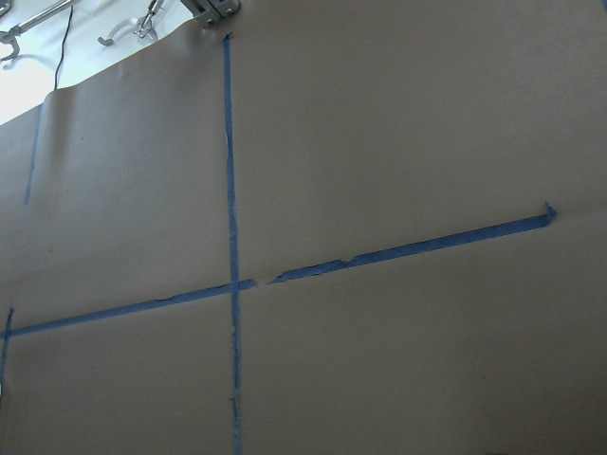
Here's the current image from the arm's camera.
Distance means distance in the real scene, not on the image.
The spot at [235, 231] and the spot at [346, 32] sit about 258 mm from each other.
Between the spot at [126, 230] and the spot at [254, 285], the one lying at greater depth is the spot at [126, 230].
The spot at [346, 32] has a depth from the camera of 497 mm.
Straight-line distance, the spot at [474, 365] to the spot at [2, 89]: 1231 mm.
